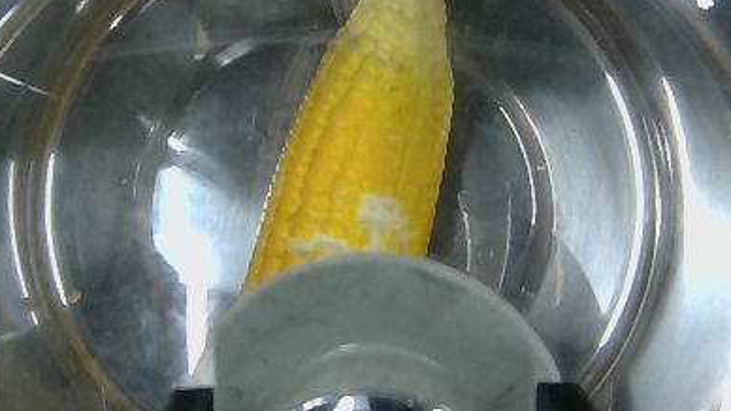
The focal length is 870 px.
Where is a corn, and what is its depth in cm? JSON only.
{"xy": [362, 161], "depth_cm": 22.7}
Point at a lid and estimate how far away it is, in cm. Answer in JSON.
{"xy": [675, 178], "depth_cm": 25.6}
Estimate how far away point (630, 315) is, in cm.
27.7
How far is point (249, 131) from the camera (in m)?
0.286
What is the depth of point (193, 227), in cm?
29.2
